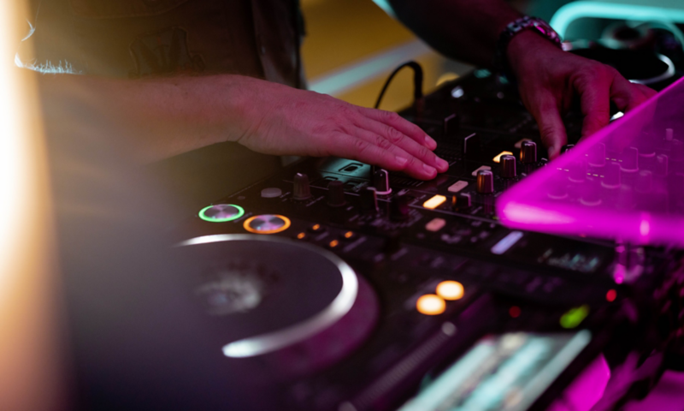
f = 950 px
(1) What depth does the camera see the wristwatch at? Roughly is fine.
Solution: 970 mm
